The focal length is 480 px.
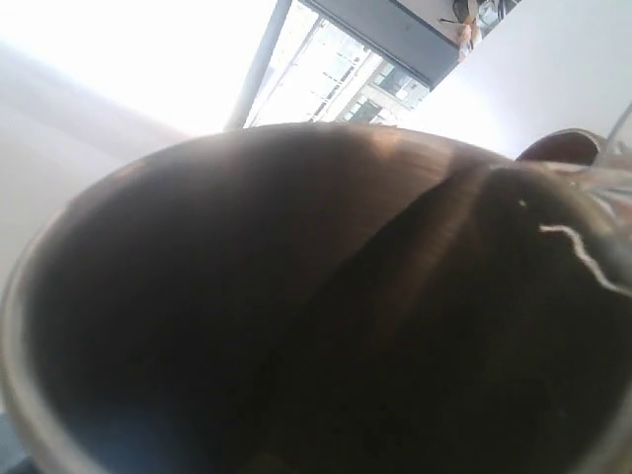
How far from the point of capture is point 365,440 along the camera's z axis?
67mm

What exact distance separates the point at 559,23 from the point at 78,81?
1.575ft

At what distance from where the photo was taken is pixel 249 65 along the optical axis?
1.446 m

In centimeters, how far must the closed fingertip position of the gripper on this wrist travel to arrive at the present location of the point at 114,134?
46.4

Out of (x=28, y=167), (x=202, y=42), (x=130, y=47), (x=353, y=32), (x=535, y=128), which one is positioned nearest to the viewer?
(x=535, y=128)

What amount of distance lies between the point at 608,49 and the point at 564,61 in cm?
4.3

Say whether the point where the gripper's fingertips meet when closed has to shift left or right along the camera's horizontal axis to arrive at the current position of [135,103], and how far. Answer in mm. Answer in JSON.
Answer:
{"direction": "left", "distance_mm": 200}

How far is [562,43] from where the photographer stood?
1.376ft

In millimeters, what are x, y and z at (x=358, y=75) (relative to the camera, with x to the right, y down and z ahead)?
(202, -637, 2220)

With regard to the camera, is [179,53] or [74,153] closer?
[74,153]

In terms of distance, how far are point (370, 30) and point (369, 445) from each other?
215.5 cm

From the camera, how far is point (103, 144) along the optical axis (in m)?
0.508

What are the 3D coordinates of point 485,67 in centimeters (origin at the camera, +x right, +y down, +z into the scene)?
(18.1, -15.7, 52.0)

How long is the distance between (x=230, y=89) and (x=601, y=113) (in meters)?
1.180

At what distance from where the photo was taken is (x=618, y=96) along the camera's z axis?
0.333m

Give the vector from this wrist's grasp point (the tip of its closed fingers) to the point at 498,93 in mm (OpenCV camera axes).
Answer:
(177, -151, 357)

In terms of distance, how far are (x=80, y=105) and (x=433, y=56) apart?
1843 millimetres

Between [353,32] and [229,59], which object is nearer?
[229,59]

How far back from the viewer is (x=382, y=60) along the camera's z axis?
214.2 cm

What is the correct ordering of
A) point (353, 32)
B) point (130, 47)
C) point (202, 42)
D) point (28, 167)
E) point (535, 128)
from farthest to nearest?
point (353, 32)
point (202, 42)
point (130, 47)
point (28, 167)
point (535, 128)

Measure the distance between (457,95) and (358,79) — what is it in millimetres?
1746

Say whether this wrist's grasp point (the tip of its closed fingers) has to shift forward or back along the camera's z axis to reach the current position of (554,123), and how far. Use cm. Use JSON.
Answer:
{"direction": "forward", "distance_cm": 26.0}

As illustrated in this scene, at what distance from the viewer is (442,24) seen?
2.116m

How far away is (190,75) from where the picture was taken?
136.0cm

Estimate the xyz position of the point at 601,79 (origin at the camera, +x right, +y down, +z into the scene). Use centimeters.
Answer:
(20.8, -9.8, 35.5)

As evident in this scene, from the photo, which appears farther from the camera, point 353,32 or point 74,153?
point 353,32

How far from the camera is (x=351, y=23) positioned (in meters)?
2.039
